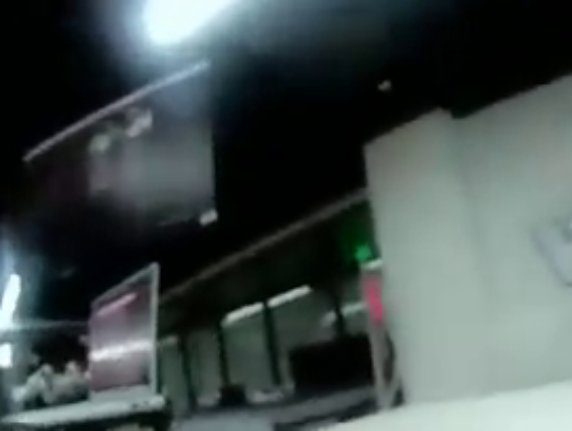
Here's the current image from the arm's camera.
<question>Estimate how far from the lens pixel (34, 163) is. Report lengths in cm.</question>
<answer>I'd say 104.5 centimetres.</answer>
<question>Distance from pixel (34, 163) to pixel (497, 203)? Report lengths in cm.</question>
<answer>They're about 320.0 centimetres apart.</answer>
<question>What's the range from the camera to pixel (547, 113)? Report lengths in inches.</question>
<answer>121.8 inches or so.</answer>
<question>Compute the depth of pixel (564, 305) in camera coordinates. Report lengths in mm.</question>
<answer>Maybe 2743 millimetres.</answer>
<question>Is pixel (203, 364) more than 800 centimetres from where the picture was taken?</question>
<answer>No</answer>
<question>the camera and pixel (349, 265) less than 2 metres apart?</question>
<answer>No</answer>
